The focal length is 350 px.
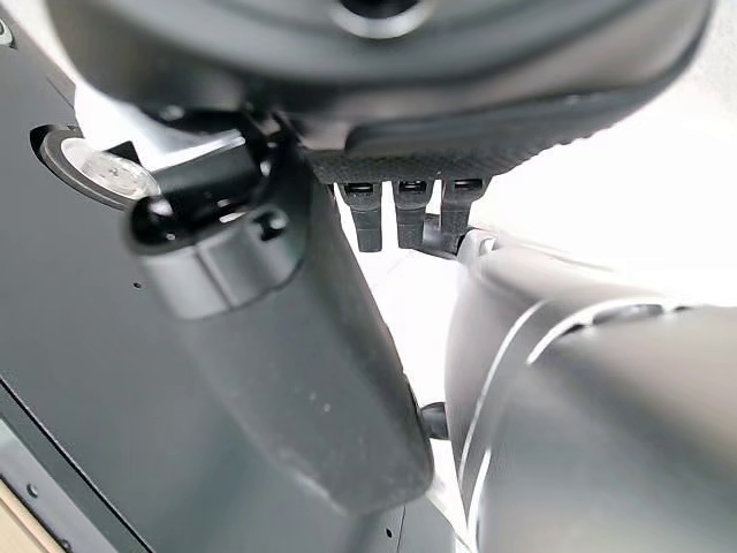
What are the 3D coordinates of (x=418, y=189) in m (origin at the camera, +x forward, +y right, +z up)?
(0.123, 0.018, 0.035)

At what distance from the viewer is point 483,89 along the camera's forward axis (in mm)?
56

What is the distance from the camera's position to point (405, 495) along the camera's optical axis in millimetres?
90

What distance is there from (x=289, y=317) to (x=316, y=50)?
42 mm

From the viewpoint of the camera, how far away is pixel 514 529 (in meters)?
0.09

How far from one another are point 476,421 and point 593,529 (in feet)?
0.14

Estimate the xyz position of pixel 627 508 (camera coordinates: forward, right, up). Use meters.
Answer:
(0.068, 0.052, -0.044)

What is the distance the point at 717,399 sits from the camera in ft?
0.21

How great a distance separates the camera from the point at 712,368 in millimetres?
73

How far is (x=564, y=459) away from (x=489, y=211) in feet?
1.80

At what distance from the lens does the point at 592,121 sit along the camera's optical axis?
6.4 centimetres

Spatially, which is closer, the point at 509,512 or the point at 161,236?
the point at 161,236

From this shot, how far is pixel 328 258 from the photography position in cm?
6.7

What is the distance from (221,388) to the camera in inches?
2.73

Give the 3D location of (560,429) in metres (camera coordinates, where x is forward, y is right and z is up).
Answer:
(0.082, 0.046, -0.034)

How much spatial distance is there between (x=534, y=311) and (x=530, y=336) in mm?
11

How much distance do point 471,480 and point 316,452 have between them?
0.05 metres

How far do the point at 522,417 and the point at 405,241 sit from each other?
13.2 centimetres

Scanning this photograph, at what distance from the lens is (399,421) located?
0.08 m

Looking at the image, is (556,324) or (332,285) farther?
(556,324)
